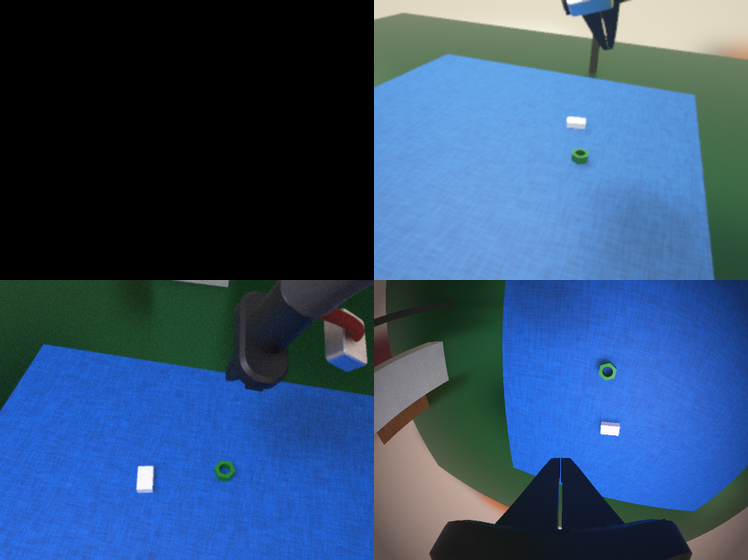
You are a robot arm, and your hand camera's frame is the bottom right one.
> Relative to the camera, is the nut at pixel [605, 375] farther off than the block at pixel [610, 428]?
No
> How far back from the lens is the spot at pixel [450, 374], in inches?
66 in
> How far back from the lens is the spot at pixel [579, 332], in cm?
27 cm
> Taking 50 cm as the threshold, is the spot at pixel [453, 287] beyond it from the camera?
Yes
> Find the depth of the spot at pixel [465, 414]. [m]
2.01 m
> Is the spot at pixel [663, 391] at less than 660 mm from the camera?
Yes
